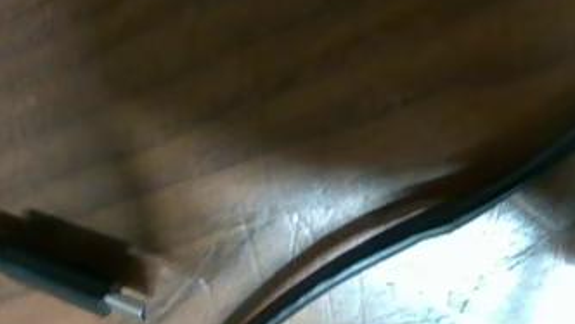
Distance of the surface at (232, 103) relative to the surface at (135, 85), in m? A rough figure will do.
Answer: I'd say 0.02 m.
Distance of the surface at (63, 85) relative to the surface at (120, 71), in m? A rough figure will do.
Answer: I'd say 0.01 m.
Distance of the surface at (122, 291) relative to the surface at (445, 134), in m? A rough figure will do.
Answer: I'd say 0.07 m.
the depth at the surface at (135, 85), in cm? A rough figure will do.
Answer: That's 11 cm.
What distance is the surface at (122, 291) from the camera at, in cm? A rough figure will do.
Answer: The camera is 12 cm from the surface at (122, 291).
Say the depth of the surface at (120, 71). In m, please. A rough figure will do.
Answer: Roughly 0.11 m from the viewpoint.
